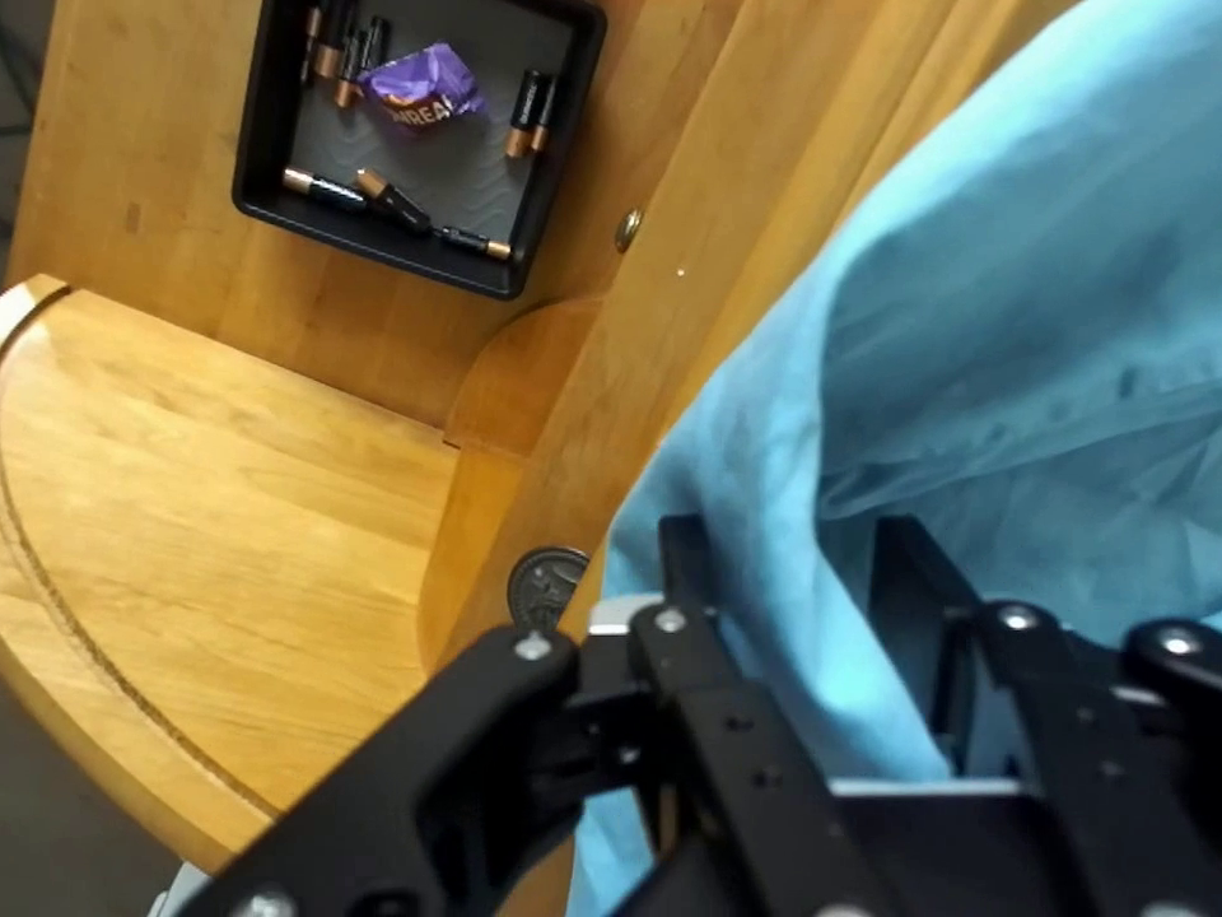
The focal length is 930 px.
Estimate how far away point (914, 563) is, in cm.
15.3
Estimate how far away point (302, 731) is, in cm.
37.2
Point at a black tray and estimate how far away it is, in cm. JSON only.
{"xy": [379, 250], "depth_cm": 56.2}
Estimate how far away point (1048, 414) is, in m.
0.183
